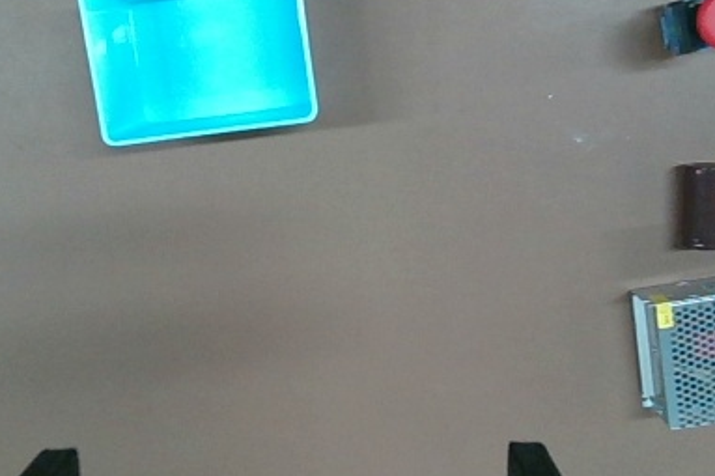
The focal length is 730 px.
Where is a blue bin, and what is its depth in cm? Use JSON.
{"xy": [198, 49], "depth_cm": 53.5}
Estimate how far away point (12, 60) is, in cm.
54.1
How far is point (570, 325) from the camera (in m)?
0.561
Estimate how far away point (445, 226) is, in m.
0.552
